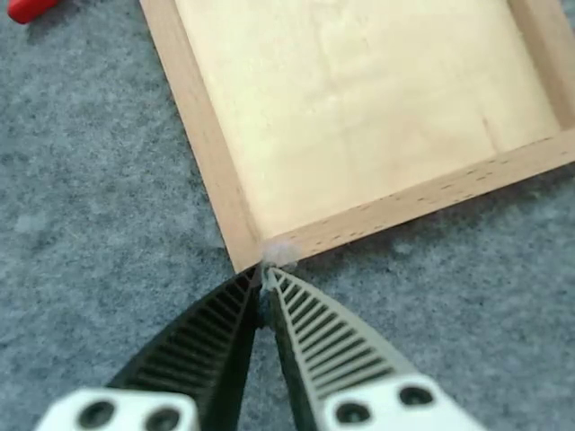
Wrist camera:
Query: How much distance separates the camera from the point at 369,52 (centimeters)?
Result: The depth is 13.2 centimeters.
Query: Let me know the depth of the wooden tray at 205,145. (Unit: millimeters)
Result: Maybe 131 millimeters.
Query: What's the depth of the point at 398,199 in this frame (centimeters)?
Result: 12.2 centimeters.
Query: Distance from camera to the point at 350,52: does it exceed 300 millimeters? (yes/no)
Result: no
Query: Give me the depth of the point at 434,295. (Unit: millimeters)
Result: Looks like 127 millimeters.
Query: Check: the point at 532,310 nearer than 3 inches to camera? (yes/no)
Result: no
